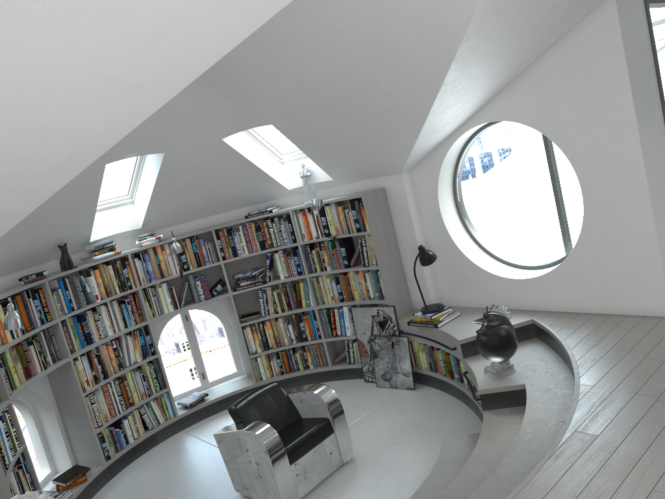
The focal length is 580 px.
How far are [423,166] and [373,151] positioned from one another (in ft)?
2.10

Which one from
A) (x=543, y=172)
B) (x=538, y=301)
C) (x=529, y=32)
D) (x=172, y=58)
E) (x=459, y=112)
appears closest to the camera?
(x=172, y=58)

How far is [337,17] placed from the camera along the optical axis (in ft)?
11.5

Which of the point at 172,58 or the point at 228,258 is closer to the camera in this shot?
the point at 172,58

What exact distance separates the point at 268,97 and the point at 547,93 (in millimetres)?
2273

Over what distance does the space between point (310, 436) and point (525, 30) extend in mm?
3398

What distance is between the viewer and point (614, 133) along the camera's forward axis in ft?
14.3

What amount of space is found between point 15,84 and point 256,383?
5.28 metres

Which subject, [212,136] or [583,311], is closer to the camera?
[583,311]

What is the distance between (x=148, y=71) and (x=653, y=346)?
12.2 feet

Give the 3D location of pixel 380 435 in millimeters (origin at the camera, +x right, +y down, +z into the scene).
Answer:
(427, 1817, 5145)

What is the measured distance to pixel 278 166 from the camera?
6451 millimetres

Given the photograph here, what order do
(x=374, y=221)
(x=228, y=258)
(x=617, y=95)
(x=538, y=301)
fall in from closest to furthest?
(x=617, y=95) → (x=538, y=301) → (x=374, y=221) → (x=228, y=258)

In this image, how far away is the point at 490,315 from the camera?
4.49 metres

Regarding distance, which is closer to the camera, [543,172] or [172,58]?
[172,58]

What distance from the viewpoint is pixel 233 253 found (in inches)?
257

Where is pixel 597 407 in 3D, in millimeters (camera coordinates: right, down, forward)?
(1576, 1042, 3419)

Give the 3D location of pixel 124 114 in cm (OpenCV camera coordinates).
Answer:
(-86, -49, 238)

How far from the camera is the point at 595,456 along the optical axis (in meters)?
2.97

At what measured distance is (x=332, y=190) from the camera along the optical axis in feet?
21.4

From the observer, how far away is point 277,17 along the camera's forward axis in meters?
3.63

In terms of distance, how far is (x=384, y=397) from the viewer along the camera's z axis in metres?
5.90

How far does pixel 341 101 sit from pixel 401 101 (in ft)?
1.62
